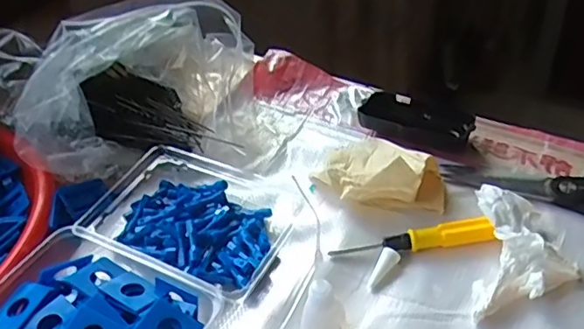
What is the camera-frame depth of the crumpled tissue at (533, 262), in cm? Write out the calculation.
Opposite edges: (483, 184), (482, 319)
Physical span parallel to the image plane ≈ 10.2 cm
Span in the image = √((483 - 482)² + (319 - 184)²) = 135 px
Focal length ≈ 570 px
Distance = focal length · physical span / span in the image = 570 · 10.2 / 135 = 43.1 cm
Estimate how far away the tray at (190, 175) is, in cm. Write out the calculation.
Opposite edges: (114, 185), (277, 262)
Physical span parallel to the image plane ≈ 15.8 cm
Span in the image = √((277 - 114)² + (262 - 185)²) = 180 px
Distance = focal length · physical span / span in the image = 570 · 15.8 / 180 = 50.0 cm
